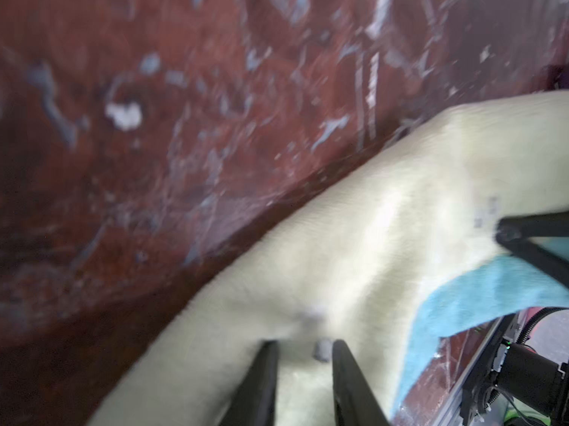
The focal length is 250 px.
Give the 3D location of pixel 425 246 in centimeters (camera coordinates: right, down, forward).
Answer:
(6.3, 1.4, 10.9)

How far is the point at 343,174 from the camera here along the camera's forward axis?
10.7 cm

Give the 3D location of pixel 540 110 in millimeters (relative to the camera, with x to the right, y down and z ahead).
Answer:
(123, -46, 113)

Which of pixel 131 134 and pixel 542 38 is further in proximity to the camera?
pixel 542 38

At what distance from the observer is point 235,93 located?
0.074 meters

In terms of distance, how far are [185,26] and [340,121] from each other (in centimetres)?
5.9

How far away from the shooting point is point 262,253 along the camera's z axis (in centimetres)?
8.3

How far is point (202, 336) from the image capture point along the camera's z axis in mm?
75

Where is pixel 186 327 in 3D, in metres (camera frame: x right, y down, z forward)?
(-0.027, 0.030, 0.074)

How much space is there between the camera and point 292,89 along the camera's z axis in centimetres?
8.4

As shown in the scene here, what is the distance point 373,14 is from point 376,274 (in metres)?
0.099

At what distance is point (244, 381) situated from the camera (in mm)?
74

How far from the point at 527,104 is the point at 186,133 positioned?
6.04 inches

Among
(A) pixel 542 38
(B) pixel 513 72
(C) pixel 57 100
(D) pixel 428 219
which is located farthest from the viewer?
(A) pixel 542 38

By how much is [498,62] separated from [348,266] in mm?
209

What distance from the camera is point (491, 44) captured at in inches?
6.69

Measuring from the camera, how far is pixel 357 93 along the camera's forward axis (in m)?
0.102

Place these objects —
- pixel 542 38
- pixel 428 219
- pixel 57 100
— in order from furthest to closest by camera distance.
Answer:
pixel 542 38, pixel 428 219, pixel 57 100

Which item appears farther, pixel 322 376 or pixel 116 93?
pixel 322 376

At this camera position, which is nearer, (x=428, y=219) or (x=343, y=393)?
(x=343, y=393)

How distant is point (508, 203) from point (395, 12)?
11.2 centimetres

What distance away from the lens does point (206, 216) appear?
0.076m

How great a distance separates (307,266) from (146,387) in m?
0.054
